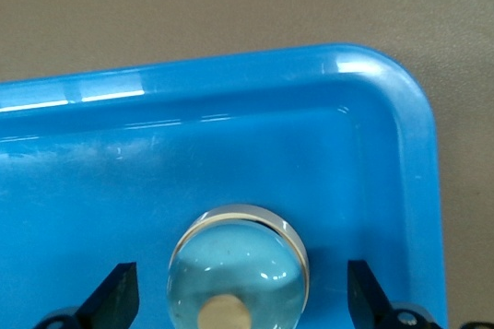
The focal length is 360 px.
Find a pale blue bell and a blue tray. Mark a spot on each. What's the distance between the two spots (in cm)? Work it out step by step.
Pale blue bell: pixel (238, 282), depth ≈ 13.5 cm
Blue tray: pixel (245, 72), depth ≈ 13.4 cm
Offset in the image plane ≈ 8.0 cm
Depth offset = 13.5 − 13.4 = 0.1 cm
Straight-line distance = √(offset in the image plane² + depth offset²) = √(8.0² + 0.1²) = 8.0 cm
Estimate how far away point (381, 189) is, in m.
0.150
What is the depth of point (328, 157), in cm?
16.4
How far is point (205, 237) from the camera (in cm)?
14.6
